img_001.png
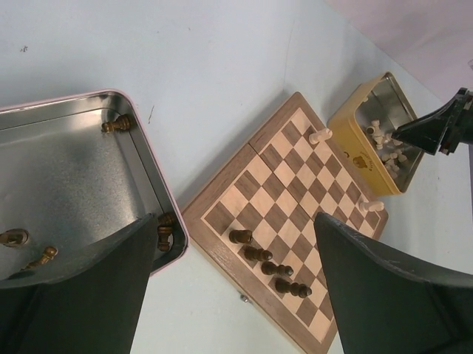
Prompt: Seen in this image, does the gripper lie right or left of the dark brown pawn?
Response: left

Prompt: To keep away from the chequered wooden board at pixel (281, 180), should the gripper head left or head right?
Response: left

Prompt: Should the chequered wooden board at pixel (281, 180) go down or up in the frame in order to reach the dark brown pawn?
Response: down

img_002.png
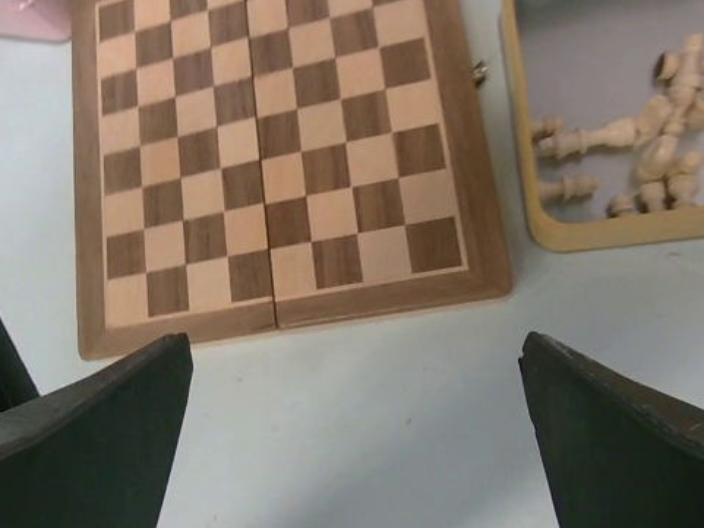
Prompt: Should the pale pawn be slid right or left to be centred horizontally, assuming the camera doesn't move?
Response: left

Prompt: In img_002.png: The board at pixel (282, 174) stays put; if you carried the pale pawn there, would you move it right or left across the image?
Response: left

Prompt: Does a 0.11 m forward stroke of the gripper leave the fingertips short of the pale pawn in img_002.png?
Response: yes

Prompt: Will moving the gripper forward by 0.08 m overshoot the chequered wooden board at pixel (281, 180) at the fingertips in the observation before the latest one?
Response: no

